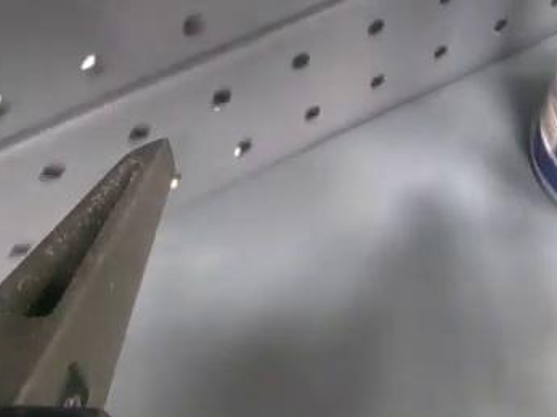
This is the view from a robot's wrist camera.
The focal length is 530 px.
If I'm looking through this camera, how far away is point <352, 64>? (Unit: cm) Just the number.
15.5
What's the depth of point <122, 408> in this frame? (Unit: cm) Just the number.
14.7
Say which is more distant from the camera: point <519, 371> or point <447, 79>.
point <447, 79>
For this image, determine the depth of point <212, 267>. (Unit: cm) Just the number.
16.3
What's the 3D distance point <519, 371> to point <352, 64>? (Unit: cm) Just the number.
9.8
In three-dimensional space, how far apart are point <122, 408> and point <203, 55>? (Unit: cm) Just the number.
9.6
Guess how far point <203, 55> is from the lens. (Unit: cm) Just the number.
13.2
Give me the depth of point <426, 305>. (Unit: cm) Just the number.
14.6
